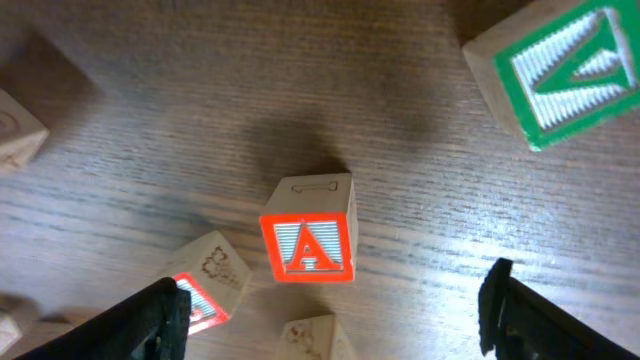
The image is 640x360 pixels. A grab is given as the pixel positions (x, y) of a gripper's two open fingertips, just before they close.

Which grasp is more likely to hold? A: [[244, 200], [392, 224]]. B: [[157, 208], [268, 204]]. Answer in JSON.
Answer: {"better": "A", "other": "finger_hits_object"}

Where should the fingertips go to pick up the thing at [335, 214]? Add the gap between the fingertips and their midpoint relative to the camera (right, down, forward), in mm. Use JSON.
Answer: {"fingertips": [[257, 218], [383, 210]], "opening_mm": 53, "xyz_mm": [0, 14, 133]}

